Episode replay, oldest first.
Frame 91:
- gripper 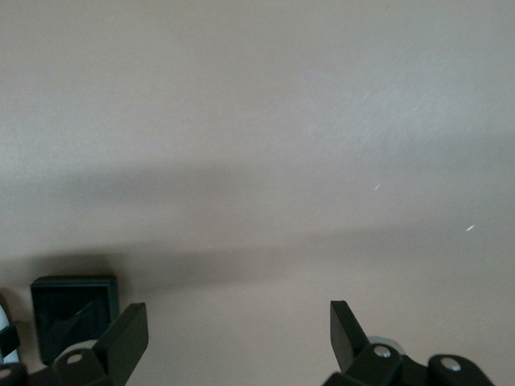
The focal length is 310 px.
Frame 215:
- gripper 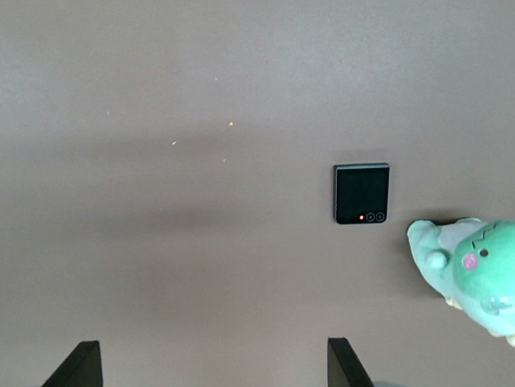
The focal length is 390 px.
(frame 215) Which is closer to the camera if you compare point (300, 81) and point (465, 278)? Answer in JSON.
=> {"estimate": "point (465, 278)"}
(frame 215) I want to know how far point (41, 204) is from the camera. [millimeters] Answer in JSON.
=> {"estimate_mm": 552}
